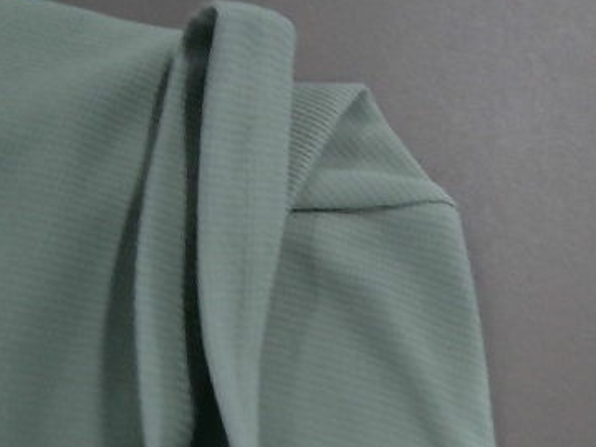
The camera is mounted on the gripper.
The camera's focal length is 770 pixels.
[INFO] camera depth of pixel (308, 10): 262 mm
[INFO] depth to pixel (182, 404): 217 mm
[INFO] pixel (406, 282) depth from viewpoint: 240 mm
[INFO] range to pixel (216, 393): 215 mm
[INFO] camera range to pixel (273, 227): 232 mm
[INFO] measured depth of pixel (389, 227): 243 mm
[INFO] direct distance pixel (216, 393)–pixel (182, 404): 10 mm
